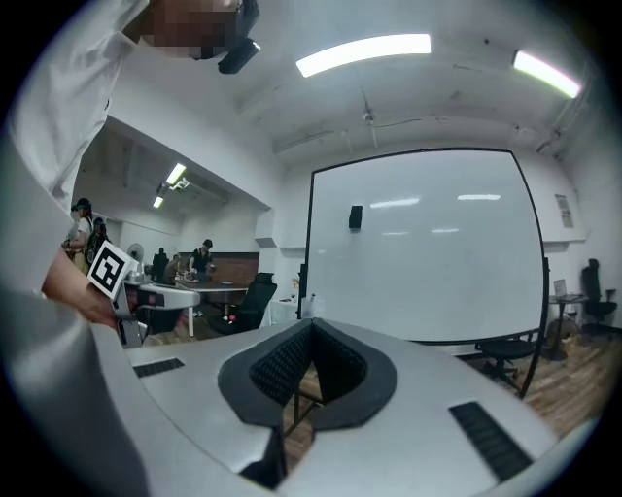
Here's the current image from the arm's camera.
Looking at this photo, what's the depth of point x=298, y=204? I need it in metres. The camera is 2.448 m from point x=298, y=204.
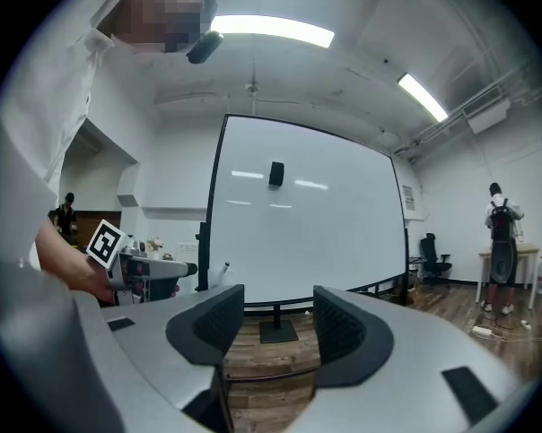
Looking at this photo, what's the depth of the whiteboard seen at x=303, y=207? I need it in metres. The camera is 0.576 m from the whiteboard seen at x=303, y=207.
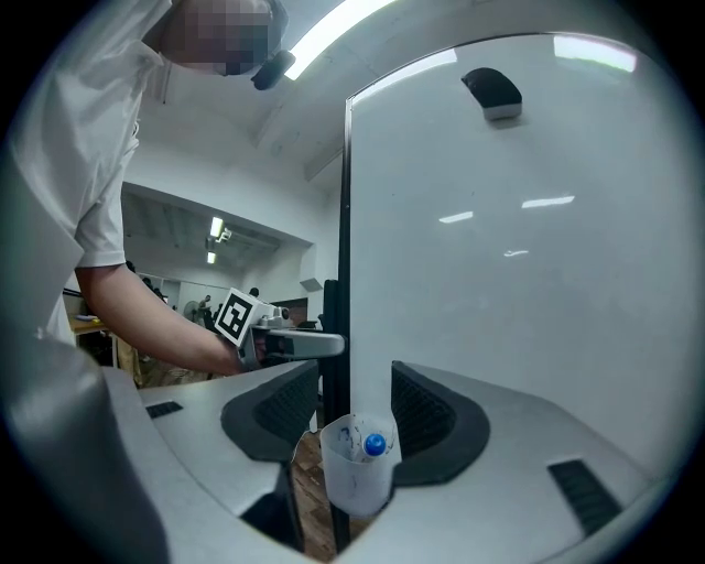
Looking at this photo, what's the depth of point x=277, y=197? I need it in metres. The camera is 1.993 m from point x=277, y=197.
